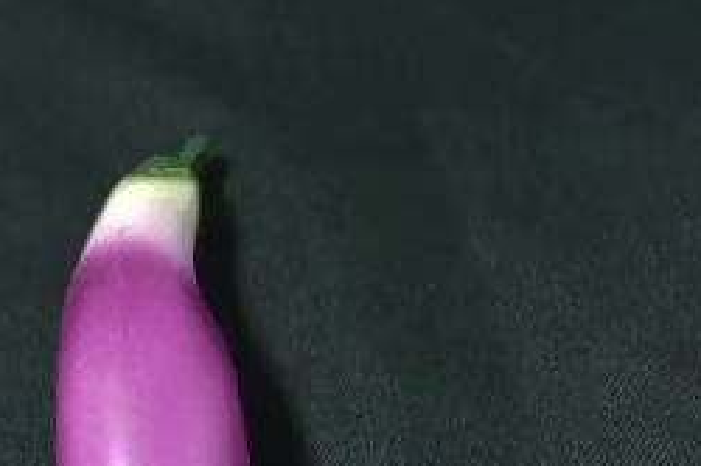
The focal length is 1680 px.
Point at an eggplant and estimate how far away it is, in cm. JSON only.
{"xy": [150, 439], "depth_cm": 41.8}
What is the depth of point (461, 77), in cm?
56.0
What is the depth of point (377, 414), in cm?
46.8
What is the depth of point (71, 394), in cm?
44.0
